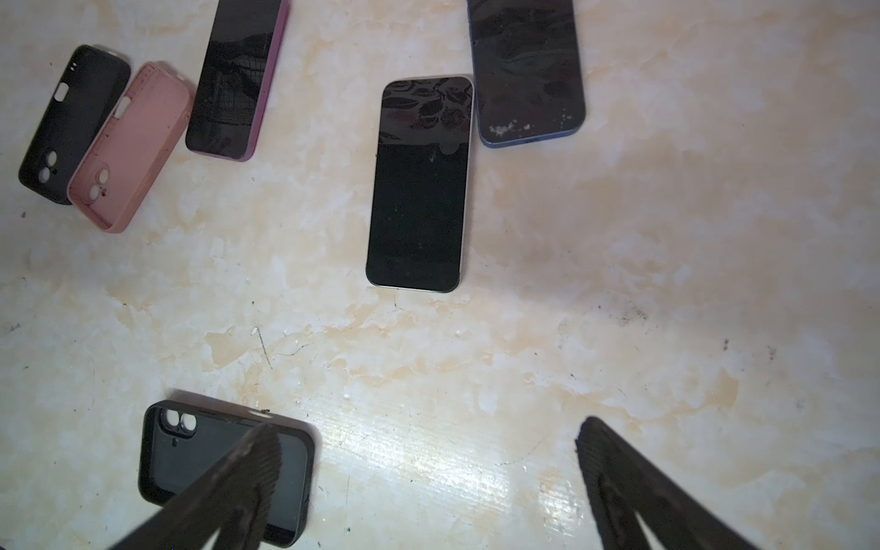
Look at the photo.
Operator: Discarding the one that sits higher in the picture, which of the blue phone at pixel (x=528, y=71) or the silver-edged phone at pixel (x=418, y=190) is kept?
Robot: The silver-edged phone
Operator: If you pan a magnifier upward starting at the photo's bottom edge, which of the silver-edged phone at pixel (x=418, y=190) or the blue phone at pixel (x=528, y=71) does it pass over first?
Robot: The silver-edged phone
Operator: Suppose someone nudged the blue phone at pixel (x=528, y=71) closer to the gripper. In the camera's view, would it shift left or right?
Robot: Left
